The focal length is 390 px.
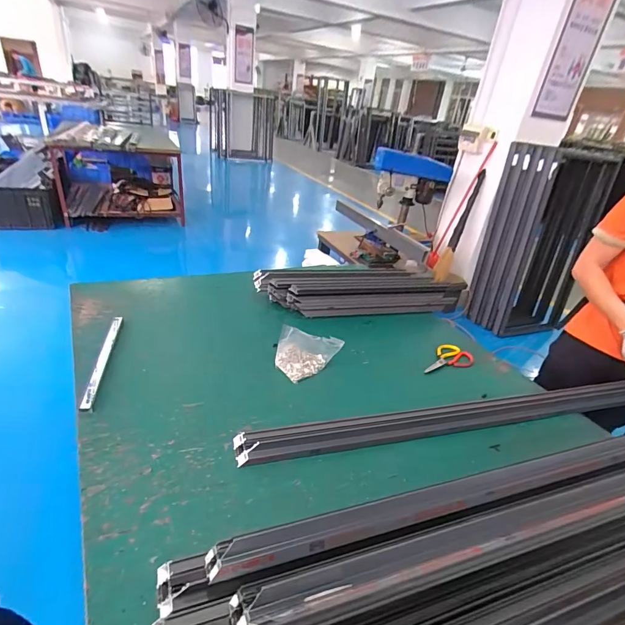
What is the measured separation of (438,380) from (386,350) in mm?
184

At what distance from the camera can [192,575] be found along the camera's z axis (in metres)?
0.542

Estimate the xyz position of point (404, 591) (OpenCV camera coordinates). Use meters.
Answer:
(0.131, 0.402, 0.517)

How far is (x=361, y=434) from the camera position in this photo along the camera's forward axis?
0.844 m

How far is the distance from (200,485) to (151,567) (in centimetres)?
16.5

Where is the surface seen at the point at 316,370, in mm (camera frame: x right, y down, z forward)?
(9, 171, 1080)

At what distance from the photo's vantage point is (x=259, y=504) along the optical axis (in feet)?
2.249

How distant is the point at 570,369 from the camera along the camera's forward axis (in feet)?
4.752

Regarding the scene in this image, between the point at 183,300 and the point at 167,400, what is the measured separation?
507 millimetres

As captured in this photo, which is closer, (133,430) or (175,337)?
(133,430)

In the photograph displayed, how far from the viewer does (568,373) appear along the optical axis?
1.450 metres

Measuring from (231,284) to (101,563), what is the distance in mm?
993

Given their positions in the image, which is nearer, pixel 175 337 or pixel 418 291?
pixel 175 337

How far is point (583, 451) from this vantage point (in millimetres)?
814

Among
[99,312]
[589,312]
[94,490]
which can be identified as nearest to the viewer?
[94,490]

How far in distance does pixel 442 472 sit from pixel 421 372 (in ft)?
1.283

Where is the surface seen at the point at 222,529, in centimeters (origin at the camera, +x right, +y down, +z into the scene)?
(-15.8, 38.0, 63.5)

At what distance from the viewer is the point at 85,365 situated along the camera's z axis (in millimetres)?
938

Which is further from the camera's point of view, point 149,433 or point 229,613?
point 149,433

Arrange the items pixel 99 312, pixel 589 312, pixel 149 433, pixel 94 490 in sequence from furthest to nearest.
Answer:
pixel 589 312, pixel 99 312, pixel 149 433, pixel 94 490

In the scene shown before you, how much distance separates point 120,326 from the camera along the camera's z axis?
1.137 metres

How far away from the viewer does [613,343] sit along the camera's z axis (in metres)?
1.280

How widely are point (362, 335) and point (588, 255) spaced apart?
786 mm
